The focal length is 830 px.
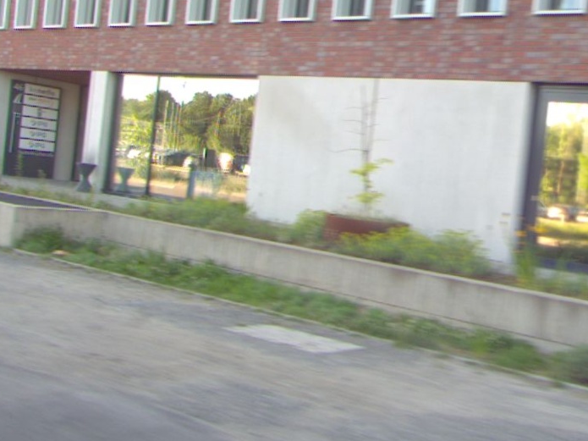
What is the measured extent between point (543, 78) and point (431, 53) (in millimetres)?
2109

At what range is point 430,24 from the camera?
43.1ft

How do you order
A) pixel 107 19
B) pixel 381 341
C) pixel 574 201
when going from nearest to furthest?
pixel 381 341, pixel 574 201, pixel 107 19

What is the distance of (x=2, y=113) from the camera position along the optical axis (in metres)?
23.7

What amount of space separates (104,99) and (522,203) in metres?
10.9

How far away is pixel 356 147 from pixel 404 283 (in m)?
5.08

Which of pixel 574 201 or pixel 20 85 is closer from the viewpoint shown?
pixel 574 201

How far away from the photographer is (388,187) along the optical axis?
13.6 metres

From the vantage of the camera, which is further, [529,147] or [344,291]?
[529,147]

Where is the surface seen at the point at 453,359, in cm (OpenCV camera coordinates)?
(149, 126, 775)

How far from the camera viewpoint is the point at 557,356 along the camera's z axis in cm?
803

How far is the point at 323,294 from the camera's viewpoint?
10.4 meters

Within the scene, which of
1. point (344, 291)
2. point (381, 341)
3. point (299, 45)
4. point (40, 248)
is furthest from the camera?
point (299, 45)

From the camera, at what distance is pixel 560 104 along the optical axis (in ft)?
38.0

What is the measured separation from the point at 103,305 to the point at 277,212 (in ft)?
20.9

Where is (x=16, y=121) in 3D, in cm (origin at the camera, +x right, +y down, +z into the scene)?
(-694, -248, 2380)

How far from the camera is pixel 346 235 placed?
11.2 m

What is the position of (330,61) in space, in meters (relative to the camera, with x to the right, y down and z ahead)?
(0.67, -2.65, 14.69)

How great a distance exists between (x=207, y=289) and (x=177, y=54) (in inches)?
335

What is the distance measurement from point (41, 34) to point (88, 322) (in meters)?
14.9

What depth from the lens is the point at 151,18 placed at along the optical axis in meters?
18.5

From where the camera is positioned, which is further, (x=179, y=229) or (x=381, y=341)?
(x=179, y=229)

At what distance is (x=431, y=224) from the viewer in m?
12.9
